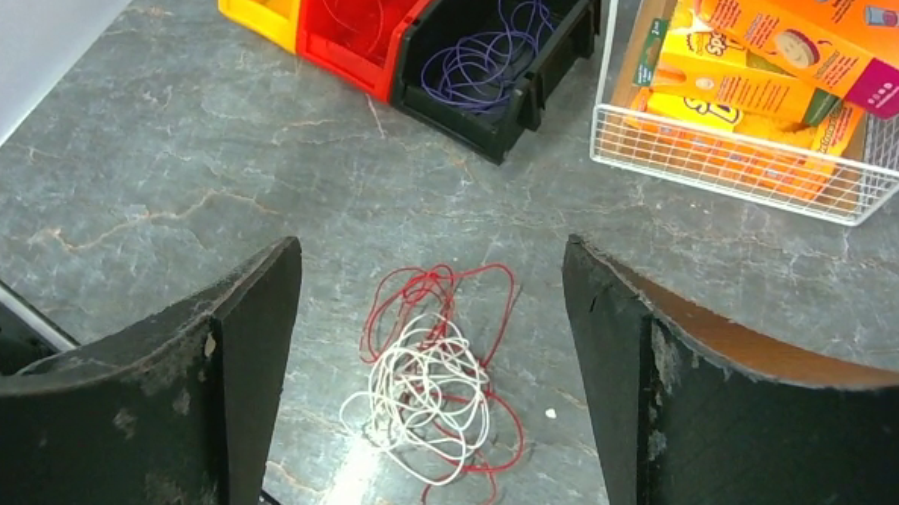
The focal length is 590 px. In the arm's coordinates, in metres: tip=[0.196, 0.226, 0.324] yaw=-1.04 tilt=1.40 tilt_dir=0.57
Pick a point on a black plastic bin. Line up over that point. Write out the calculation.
Black plastic bin: pixel (463, 9)
Going straight down, the gripper lands at: (527, 418)
Error right in the picture: about -0.025 m
Error up in the picture: about 0.337 m
Picture right, in the arm's axes = (cos(yaw), sin(yaw)) = (cos(-1.04), sin(-1.04)) = (0.506, -0.862)
Picture up, in the arm's axes = (-sin(yaw), cos(yaw)) = (0.862, 0.506)
Move = error right * picture right + error up * picture up = -0.025 * (0.506, -0.862) + 0.337 * (0.862, 0.506) = (0.278, 0.192) m
Goal = tip + move = (0.196, 0.226) + (0.278, 0.192) = (0.474, 0.418) m
Length of the move = sqrt(0.278^2 + 0.192^2) = 0.338 m
Already lined up (within 0.02 m)? 0.338 >= 0.02, so no
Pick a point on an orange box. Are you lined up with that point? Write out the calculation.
Orange box: pixel (837, 21)
Going straight down, the gripper lands at: (527, 418)
Error right in the picture: about 0.211 m
Error up in the picture: about 0.193 m
Picture right, in the arm's axes = (cos(yaw), sin(yaw)) = (cos(-1.04), sin(-1.04)) = (0.506, -0.862)
Picture up, in the arm's axes = (-sin(yaw), cos(yaw)) = (0.862, 0.506)
Move = error right * picture right + error up * picture up = 0.211 * (0.506, -0.862) + 0.193 * (0.862, 0.506) = (0.273, -0.084) m
Goal = tip + move = (0.196, 0.226) + (0.273, -0.084) = (0.469, 0.142) m
Length of the move = sqrt(0.273^2 + (-0.084)^2) = 0.286 m
Lined up (within 0.02 m)? 0.286 >= 0.02, so no
